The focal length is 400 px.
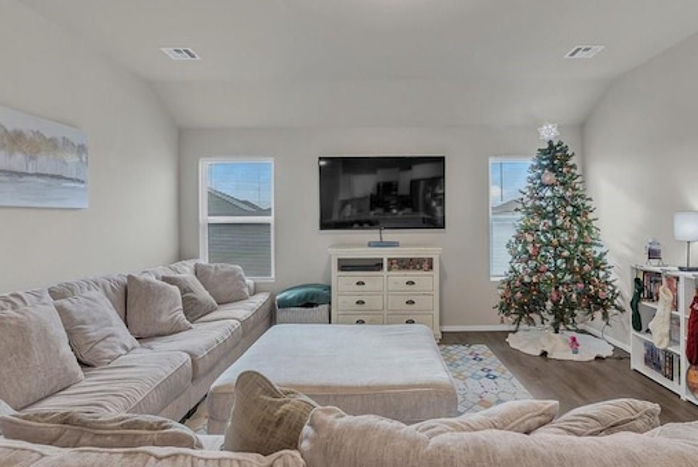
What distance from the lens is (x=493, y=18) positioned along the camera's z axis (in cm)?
263

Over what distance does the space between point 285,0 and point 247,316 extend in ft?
8.39

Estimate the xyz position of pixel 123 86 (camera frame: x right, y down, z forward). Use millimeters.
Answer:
(-2027, -1340, 3698)

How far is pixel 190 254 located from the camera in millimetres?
4845

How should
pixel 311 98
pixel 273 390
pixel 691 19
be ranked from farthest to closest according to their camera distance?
pixel 311 98, pixel 691 19, pixel 273 390

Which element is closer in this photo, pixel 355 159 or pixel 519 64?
pixel 519 64

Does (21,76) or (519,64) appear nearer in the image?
(21,76)

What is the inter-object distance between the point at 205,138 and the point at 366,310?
2758 millimetres

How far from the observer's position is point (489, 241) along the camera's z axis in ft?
15.2

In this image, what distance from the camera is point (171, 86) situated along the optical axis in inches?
165

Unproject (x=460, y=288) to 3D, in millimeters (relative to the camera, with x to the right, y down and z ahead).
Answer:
(1324, 642, 4659)

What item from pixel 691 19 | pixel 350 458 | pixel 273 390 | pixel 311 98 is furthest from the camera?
pixel 311 98

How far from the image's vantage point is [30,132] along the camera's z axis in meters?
2.69

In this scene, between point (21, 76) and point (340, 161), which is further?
point (340, 161)

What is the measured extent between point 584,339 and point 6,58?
16.9 feet

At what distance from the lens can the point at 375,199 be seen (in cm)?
465

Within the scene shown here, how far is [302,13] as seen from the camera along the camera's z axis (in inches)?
105

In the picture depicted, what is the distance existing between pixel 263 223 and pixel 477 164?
2.64 metres

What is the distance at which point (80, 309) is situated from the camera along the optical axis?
8.41ft

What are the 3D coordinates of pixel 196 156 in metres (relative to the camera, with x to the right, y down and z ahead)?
(-1.79, -0.92, 4.82)

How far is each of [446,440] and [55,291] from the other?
9.14 feet

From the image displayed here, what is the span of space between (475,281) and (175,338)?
126 inches

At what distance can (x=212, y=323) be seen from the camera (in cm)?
335
